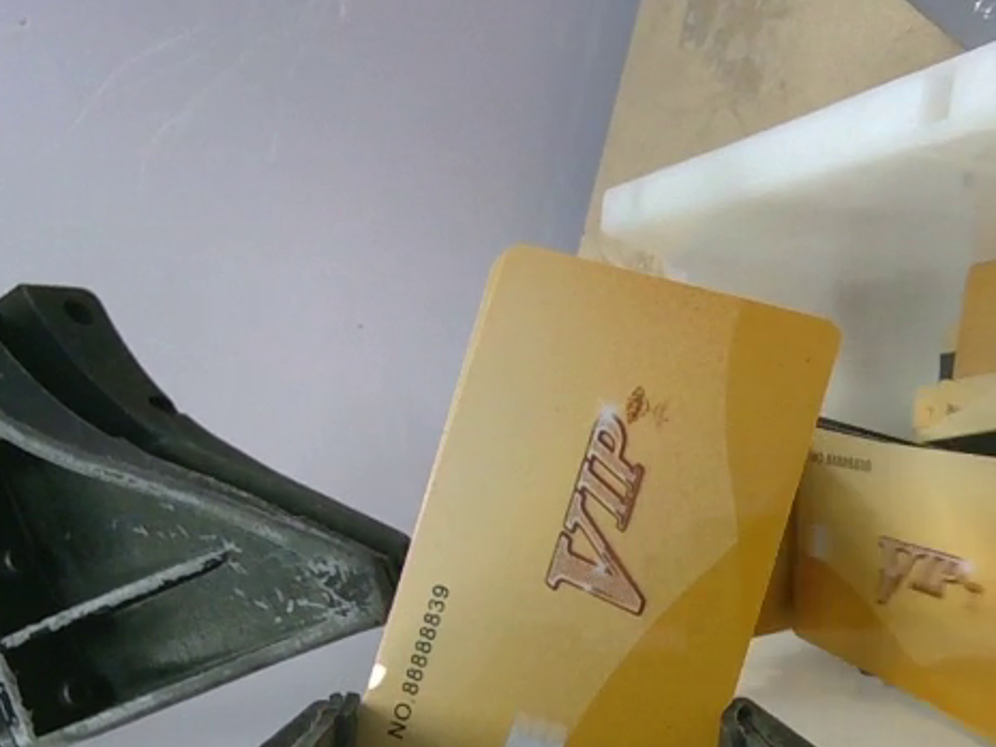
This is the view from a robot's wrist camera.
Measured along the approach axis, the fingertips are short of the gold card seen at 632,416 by 2.1 cm.
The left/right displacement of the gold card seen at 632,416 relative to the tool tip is 1.4 cm to the right.
